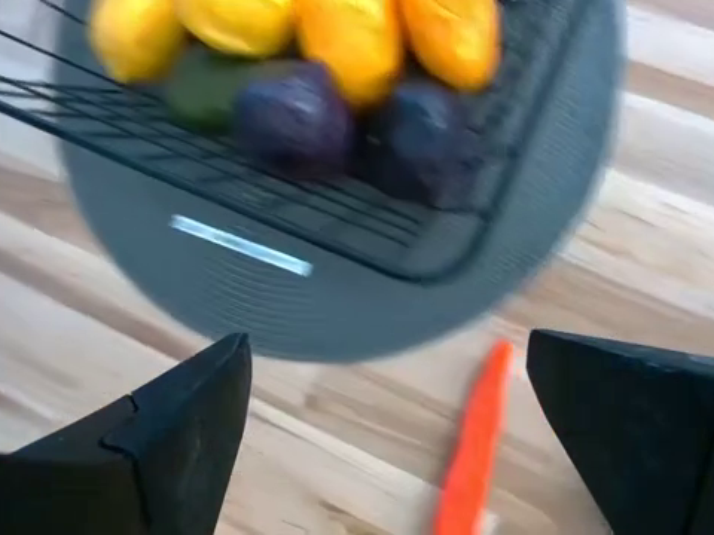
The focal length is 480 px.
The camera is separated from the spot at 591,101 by 11 inches.
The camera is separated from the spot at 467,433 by 11 inches.
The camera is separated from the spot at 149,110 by 13 inches.
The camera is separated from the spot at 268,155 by 9 inches.
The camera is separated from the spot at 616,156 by 11 inches.
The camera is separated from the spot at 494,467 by 12 inches.
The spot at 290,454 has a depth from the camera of 13 inches.
